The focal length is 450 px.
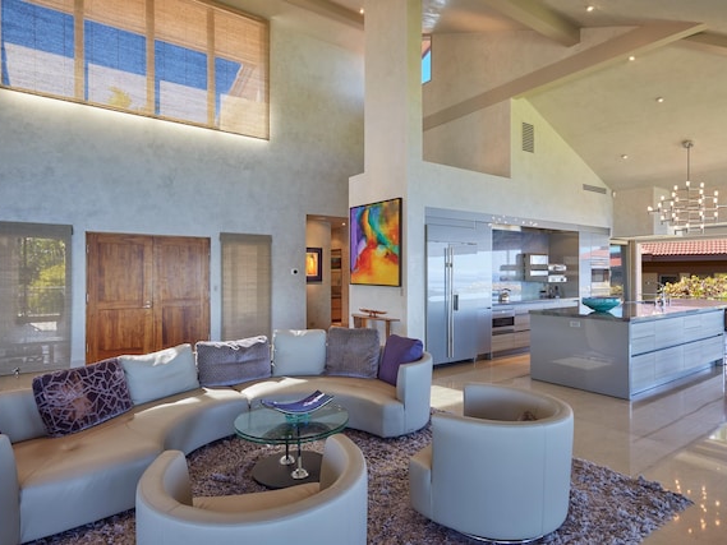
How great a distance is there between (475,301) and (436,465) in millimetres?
4941

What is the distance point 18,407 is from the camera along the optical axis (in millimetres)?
3030

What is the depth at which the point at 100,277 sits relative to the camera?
6.96m

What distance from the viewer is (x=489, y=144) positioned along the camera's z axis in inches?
312

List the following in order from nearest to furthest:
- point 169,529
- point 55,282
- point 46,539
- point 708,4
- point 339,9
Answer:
1. point 169,529
2. point 46,539
3. point 708,4
4. point 55,282
5. point 339,9

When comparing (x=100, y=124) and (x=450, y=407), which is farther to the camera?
(x=100, y=124)

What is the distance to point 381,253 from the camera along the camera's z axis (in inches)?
263

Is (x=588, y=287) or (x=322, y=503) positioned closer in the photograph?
(x=322, y=503)

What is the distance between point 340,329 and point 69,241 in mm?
4563

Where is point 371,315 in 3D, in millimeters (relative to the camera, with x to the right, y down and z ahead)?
(116, 649, 6749)

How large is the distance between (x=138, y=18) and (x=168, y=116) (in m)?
1.51

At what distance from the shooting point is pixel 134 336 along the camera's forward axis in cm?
727

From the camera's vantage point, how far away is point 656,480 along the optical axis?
310 centimetres

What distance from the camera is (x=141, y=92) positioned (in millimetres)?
7222

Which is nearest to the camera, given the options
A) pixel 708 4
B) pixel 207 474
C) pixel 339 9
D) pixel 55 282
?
pixel 207 474

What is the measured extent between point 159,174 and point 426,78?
5403mm

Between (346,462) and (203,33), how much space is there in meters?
8.02

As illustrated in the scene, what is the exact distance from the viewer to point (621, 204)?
32.0 feet

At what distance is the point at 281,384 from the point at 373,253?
307cm

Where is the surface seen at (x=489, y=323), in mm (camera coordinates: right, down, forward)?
(2069, 835, 7357)

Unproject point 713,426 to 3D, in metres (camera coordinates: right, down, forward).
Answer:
(3.22, 1.42, 4.11)

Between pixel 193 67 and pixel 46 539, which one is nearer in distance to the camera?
pixel 46 539

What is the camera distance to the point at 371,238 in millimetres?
6866
